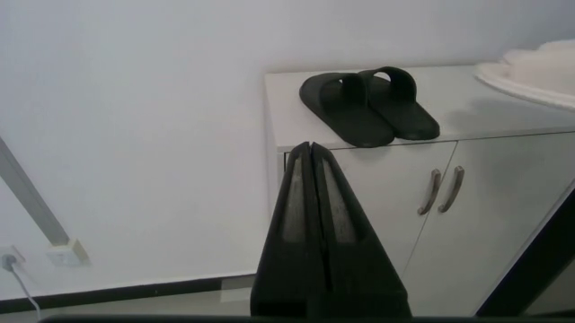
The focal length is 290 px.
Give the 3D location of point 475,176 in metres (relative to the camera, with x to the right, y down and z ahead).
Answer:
(0.278, 0.017, 0.421)

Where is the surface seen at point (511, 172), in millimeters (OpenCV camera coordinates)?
(337, 12, 428)

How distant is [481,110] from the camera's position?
0.420 meters

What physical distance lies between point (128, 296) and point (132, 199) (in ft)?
1.298

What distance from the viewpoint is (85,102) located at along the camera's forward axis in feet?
1.781

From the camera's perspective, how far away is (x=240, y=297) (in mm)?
907

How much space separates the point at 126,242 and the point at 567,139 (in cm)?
92.3

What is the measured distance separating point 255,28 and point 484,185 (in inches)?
17.83

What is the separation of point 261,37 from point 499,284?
731 millimetres

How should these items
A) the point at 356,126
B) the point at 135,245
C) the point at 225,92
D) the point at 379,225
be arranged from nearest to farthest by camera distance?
1. the point at 356,126
2. the point at 379,225
3. the point at 225,92
4. the point at 135,245

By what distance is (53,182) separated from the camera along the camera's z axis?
2.068ft

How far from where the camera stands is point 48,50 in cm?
48.8

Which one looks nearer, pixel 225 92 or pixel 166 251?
pixel 225 92

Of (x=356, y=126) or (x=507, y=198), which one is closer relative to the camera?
(x=356, y=126)

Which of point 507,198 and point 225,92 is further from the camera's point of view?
point 225,92

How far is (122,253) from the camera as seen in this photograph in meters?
0.785

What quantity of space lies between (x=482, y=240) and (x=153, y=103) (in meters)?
0.668

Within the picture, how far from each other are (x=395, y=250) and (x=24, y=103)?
2.357 ft

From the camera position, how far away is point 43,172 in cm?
61.3

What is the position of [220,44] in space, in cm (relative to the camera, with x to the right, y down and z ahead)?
(-11.5, -21.5, 52.0)

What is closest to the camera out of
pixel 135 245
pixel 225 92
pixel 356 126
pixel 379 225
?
pixel 356 126

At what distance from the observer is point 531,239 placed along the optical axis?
0.538 meters

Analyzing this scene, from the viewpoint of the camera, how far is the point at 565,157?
1.397 feet
